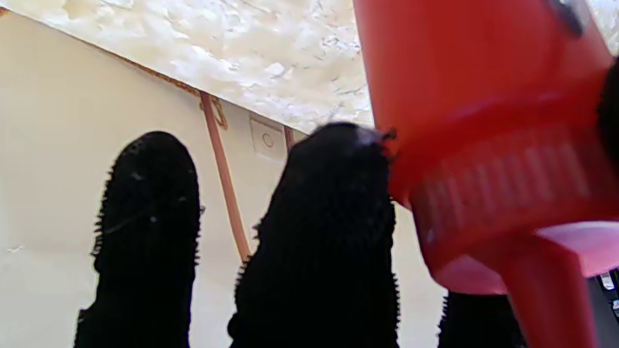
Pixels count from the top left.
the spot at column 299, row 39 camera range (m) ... 0.349
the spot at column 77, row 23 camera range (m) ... 0.319
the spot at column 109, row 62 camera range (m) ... 0.346
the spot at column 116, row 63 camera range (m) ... 0.350
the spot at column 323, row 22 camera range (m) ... 0.334
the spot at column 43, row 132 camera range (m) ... 0.285
